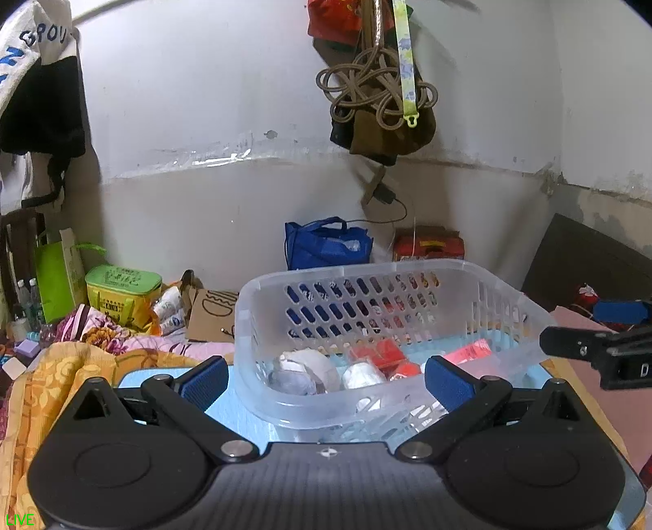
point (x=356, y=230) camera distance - 0.957 m
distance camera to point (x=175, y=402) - 0.077 m
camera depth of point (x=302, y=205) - 0.935 m
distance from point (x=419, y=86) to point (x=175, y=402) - 0.726 m
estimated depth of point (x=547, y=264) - 1.007 m
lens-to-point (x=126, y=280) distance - 0.855 m
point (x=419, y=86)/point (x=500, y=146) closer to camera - Point (x=419, y=86)
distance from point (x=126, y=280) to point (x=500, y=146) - 1.405 m
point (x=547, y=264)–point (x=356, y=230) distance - 0.823 m
